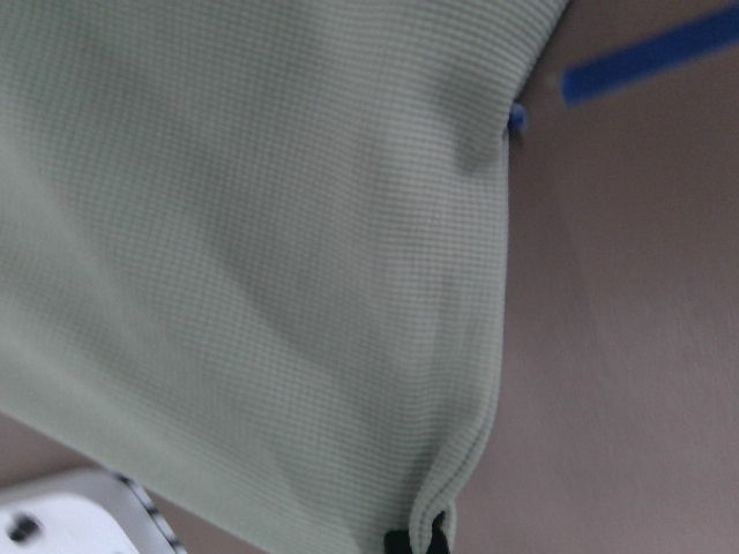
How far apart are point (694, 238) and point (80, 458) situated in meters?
0.251

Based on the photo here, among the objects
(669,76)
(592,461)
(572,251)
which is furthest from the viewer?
(592,461)

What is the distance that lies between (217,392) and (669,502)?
17.2cm

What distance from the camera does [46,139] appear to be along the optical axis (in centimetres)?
16.8

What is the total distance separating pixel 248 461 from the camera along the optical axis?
0.182 m

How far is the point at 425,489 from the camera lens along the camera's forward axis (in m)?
0.161

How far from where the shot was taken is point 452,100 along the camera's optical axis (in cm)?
15.7

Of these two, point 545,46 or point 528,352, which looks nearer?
point 545,46

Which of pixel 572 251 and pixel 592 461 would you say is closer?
pixel 572 251

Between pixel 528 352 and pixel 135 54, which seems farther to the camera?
pixel 528 352

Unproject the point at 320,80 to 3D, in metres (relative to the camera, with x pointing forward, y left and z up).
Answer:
(0.159, 0.015, 0.058)

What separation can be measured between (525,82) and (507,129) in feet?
0.046

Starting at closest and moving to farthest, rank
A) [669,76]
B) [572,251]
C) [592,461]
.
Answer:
1. [669,76]
2. [572,251]
3. [592,461]

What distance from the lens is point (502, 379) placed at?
0.630 feet

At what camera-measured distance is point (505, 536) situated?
0.715 feet

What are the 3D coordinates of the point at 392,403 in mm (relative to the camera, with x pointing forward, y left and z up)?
(169, -7, -41)

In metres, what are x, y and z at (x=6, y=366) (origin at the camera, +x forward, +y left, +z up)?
(0.190, 0.130, -0.033)

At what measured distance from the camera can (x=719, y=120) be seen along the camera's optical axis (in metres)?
0.152

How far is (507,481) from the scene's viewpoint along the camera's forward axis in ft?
0.684

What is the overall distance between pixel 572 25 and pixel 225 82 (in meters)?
0.102

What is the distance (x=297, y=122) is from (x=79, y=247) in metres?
0.083

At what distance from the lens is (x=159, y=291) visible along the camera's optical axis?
176mm

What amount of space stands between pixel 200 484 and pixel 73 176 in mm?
113
